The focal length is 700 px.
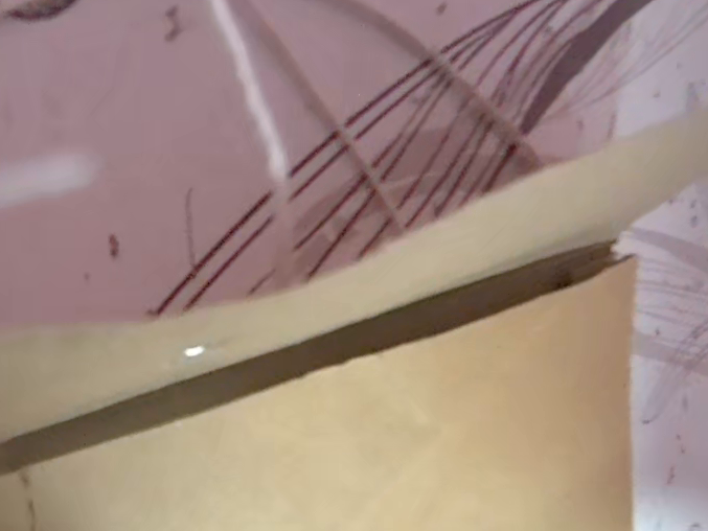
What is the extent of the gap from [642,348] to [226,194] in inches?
4.72

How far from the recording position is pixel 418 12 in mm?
132

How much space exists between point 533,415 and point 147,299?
0.087 m

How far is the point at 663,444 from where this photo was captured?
0.199 m

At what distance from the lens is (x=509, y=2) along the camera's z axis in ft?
0.483

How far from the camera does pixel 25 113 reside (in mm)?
85

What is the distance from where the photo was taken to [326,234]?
0.120 m

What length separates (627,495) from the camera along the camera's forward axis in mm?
181

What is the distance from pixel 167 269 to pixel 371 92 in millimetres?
47

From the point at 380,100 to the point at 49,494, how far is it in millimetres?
81

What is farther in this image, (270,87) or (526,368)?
(526,368)

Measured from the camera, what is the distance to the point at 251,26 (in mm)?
108

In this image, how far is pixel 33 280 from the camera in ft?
0.282

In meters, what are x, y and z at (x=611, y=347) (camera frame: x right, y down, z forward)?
(0.051, 0.017, 0.172)

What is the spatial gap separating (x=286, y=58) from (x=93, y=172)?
37mm

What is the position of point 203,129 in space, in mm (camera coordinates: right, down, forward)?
(-23, -19, 103)

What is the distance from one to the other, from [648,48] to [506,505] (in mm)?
96

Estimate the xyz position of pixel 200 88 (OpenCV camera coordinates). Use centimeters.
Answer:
(-2.3, -2.4, 10.3)

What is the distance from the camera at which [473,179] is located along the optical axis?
0.144 meters
